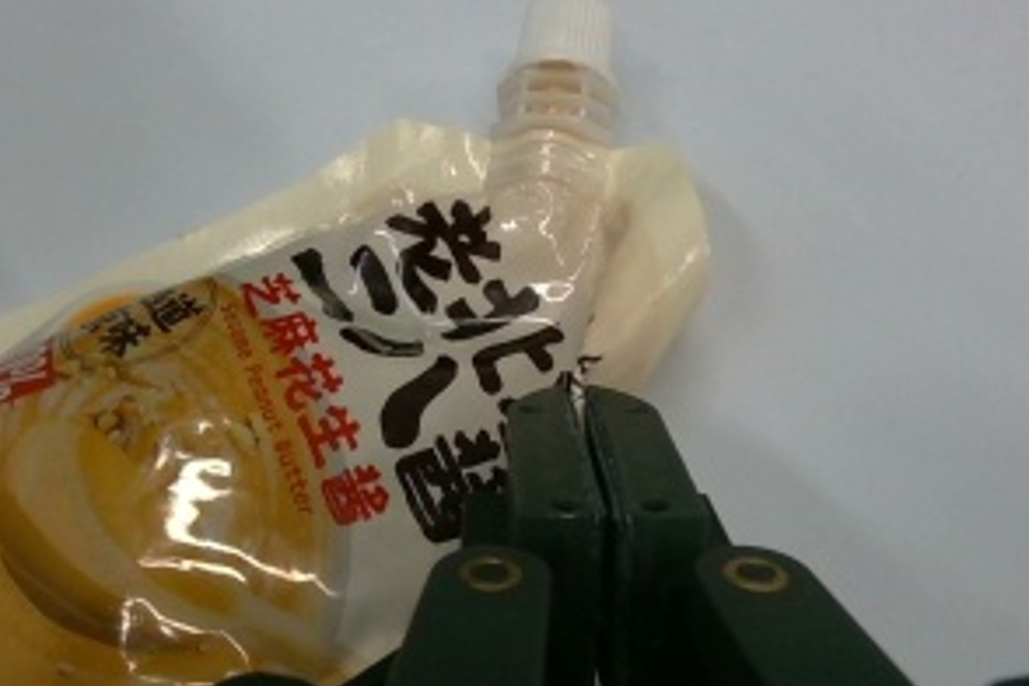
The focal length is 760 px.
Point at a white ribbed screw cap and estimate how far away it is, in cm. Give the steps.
Position in the image: (568, 26)
Endpoints: (526, 23), (612, 39)
Size in the image = √((612 - 526)² + (39 - 23)²) = 87 px
Physical size ≈ 1.4 cm
Distance = focal length · physical size / size in the image = 760 · 1.4 / 87 = 12.2 cm
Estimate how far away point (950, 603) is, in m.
0.11
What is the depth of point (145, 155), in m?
0.15
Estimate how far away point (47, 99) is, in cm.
16.0
